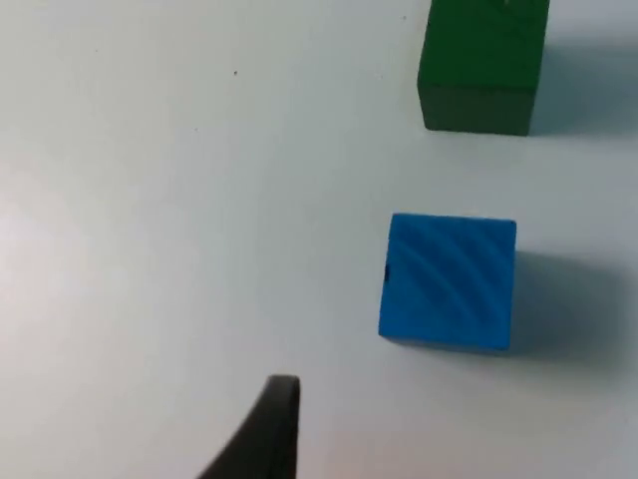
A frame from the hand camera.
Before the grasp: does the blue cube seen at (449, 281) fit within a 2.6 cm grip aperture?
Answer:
no
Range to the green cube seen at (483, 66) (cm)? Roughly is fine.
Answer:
25 cm
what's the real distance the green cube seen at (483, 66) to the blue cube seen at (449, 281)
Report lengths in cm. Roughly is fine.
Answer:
9 cm
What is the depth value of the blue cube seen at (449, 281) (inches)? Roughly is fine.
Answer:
9 in
